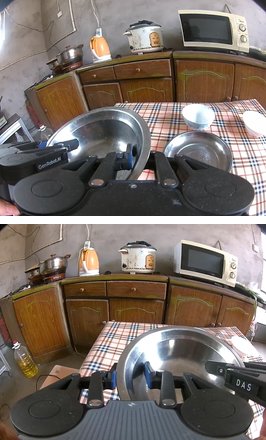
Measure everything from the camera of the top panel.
Query: is pixel (55, 124) behind the small steel bowl at (197, 147) depth-wise
Answer yes or no.
Result: yes
Query: From the table at (166, 116), how far is pixel (44, 63)?
Result: roughly 2156 millimeters
Query: Please give distance of the small steel bowl at (197, 147) from the basin at (103, 131).
Result: roughly 309 millimeters
Query: how far between pixel (124, 139) and pixel (223, 167)
Result: roughly 295 millimeters
Query: Is the basin at (103, 131) or the table at (166, 116) the nearer one?
Result: the basin
Query: What distance separates pixel (65, 60) from the camera?
Result: roughly 991 millimeters
Query: how far is pixel (55, 124) from pixel (65, 60) in real life
Result: roughly 642 millimeters
